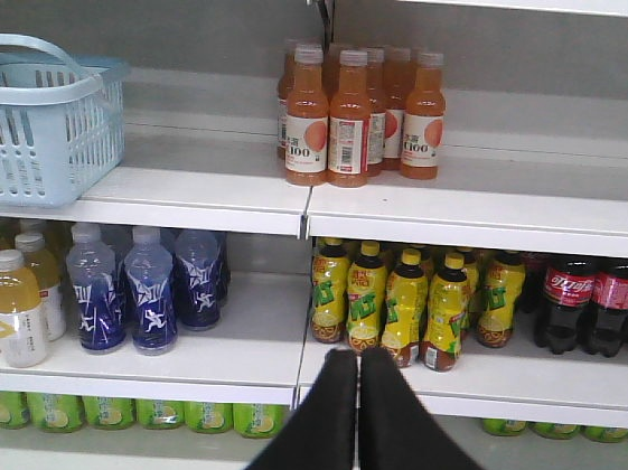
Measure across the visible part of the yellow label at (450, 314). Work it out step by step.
Actual size: about 5.5 cm
Opposite edges: (428, 311), (463, 316)
Apparent size = sqrt((463 - 428)^2 + (316 - 311)^2) = 35 px
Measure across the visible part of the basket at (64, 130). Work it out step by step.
Actual size: about 18.4 cm
Opposite edges: (64, 52), (64, 204)
Apparent size = 204 - 52 = 152 px
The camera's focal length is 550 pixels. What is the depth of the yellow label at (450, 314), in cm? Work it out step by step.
Distance from the camera = focal length * actual size / apparent size = 550 * 5.5 / 35 = 86.4 cm
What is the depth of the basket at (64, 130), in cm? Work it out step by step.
Distance from the camera = focal length * actual size / apparent size = 550 * 18.4 / 152 = 66.6 cm
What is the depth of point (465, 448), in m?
1.128
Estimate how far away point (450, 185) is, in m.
0.903
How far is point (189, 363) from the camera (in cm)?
92.1
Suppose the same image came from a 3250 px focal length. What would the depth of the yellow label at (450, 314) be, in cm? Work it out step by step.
Distance from the camera = focal length * actual size / apparent size = 3250 * 5.5 / 35 = 510.7 cm
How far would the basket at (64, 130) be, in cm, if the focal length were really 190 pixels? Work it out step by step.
Distance from the camera = focal length * actual size / apparent size = 190 * 18.4 / 152 = 23.0 cm
